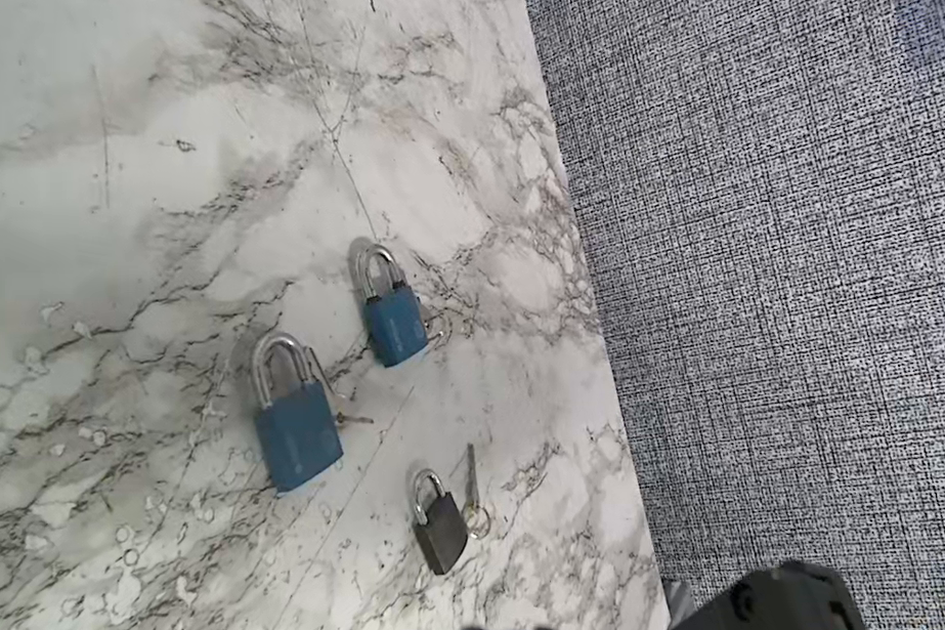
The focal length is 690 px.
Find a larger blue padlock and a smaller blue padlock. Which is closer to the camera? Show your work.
Larger blue padlock: pixel (298, 420), depth ≈ 30.1 cm
Smaller blue padlock: pixel (393, 313), depth ≈ 37.8 cm
Compare the depths: 30.1 < 37.8
Closer to the camera: larger blue padlock
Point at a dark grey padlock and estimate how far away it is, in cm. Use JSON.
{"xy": [434, 513], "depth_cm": 37.6}
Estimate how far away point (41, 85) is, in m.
0.25
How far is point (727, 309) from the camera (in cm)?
70.2
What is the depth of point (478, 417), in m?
0.46
